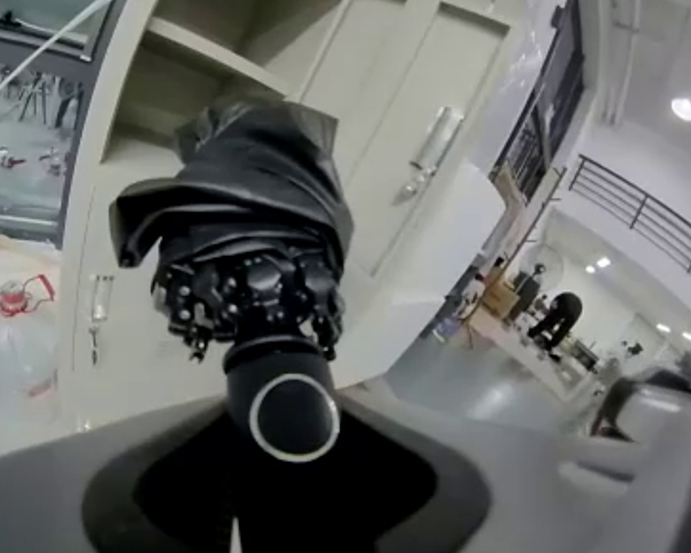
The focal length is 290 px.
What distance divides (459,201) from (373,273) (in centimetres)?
69.6

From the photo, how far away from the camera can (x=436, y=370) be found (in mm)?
2065

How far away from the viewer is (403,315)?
1.191 metres

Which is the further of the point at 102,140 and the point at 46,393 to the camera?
the point at 46,393

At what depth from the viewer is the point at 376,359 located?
133.9cm

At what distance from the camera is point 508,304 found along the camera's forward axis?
14.498 feet

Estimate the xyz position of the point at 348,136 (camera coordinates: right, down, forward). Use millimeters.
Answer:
(11, -204, 400)

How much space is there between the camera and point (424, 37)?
338 millimetres

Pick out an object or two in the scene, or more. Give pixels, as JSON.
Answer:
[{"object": "bunched canopy", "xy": [251, 212]}]

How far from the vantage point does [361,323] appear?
1.031m

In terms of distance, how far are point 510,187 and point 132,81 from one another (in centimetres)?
286.7

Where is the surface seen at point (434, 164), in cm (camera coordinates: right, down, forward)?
(12.3, -14.6, 37.7)

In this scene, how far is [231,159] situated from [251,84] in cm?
59.4

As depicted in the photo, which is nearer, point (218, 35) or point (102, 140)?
point (102, 140)

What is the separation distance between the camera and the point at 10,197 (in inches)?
27.62

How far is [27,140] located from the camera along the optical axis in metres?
0.735

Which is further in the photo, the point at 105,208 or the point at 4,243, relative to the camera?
the point at 4,243

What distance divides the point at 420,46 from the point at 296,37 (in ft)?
0.829
